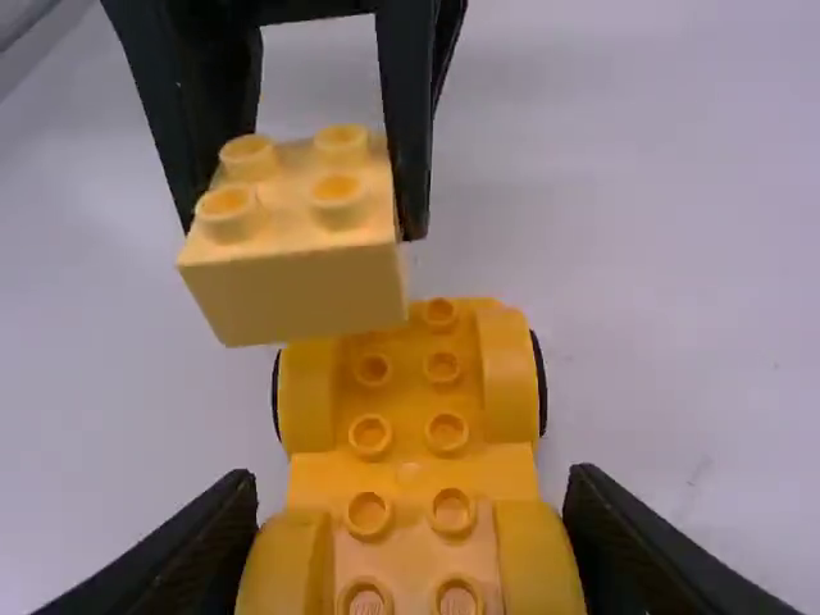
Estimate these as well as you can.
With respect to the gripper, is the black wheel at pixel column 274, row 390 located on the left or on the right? Left
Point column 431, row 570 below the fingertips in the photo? Yes
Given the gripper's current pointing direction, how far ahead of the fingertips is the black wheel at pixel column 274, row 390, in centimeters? 2.3 centimeters
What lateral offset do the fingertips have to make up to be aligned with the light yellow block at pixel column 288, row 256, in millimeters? Left by 18 millimeters
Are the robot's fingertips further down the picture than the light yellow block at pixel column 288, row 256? Yes
